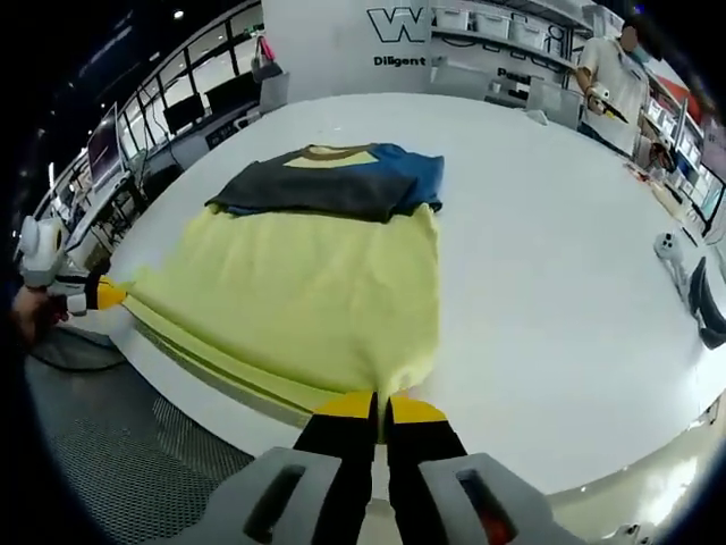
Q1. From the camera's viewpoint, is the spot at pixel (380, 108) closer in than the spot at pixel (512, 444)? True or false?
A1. false

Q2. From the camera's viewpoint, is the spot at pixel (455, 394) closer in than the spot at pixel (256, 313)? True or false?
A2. true

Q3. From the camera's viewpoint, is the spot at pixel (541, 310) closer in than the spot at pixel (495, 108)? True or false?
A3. true

